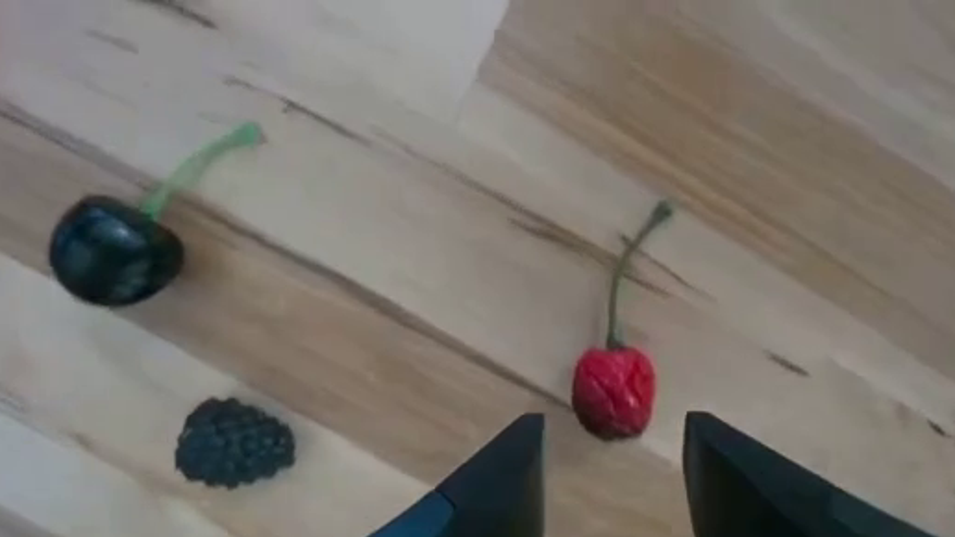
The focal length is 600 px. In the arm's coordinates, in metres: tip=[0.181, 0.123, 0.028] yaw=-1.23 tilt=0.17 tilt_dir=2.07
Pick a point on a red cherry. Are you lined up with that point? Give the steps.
Red cherry: pixel (613, 391)
Where the gripper would land: (632, 371)
Gap right in the image ≈ -0.004 m
Gap up in the image ≈ -0.004 m
Image right, in the arm's axes = (cos(yaw), sin(yaw)) = (cos(-1.23), sin(-1.23)) = (0.334, -0.942)
Image up, in the arm's axes = (-sin(yaw), cos(yaw)) = (0.942, 0.334)
Move = gap right * image right + gap up * image up = -0.004 * (0.334, -0.942) + (-0.004) * (0.942, 0.334) = (-0.005, 0.002) m
Target = tip + move = (0.181, 0.123) + (-0.005, 0.002) = (0.176, 0.125) m
Distance to move = sqrt((-0.005)^2 + 0.002^2) = 0.005 m
Lined up (within 0.02 m)? 0.005 < 0.02, so yes
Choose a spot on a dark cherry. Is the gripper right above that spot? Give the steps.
Dark cherry: pixel (115, 250)
Where the gripper would land: (632, 371)
Gap right in the image ≈ -0.115 m
Gap up in the image ≈ 0.026 m
Image right, in the arm's axes = (cos(yaw), sin(yaw)) = (cos(-1.23), sin(-1.23)) = (0.334, -0.942)
Image up, in the arm's axes = (-sin(yaw), cos(yaw)) = (0.942, 0.334)
Move = gap right * image right + gap up * image up = -0.115 * (0.334, -0.942) + 0.026 * (0.942, 0.334) = (-0.014, 0.117) m
Target = tip + move = (0.181, 0.123) + (-0.014, 0.117) = (0.167, 0.240) m
Distance to move = sqrt((-0.014)^2 + 0.117^2) = 0.118 m
Lined up (within 0.02 m)? 0.118 >= 0.02, so no
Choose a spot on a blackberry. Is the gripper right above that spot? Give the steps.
Blackberry: pixel (232, 441)
Where the gripper would land: (632, 371)
Gap right in the image ≈ -0.098 m
Gap up in the image ≈ -0.022 m
Image right, in the arm's axes = (cos(yaw), sin(yaw)) = (cos(-1.23), sin(-1.23)) = (0.334, -0.942)
Image up, in the arm's axes = (-sin(yaw), cos(yaw)) = (0.942, 0.334)
Move = gap right * image right + gap up * image up = -0.098 * (0.334, -0.942) + (-0.022) * (0.942, 0.334) = (-0.053, 0.085) m
Target = tip + move = (0.181, 0.123) + (-0.053, 0.085) = (0.128, 0.208) m
Distance to move = sqrt((-0.053)^2 + 0.085^2) = 0.100 m
Lined up (within 0.02 m)? 0.100 >= 0.02, so no
